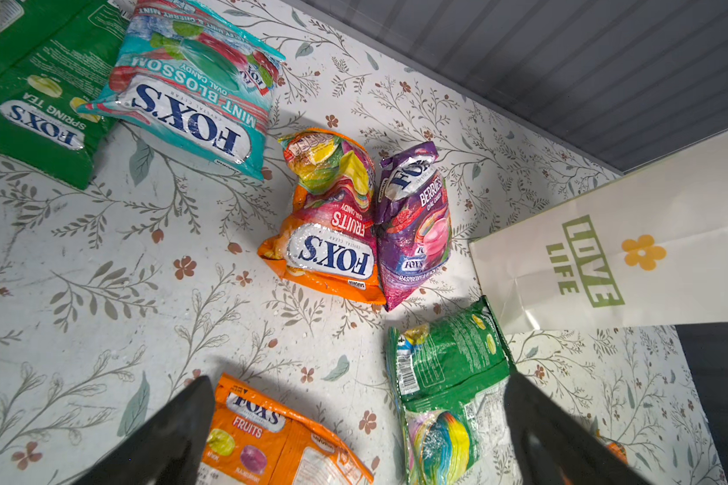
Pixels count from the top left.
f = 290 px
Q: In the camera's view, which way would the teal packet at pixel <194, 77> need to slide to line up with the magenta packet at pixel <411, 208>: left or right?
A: Right
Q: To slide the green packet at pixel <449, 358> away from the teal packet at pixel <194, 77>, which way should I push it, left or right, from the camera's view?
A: Right
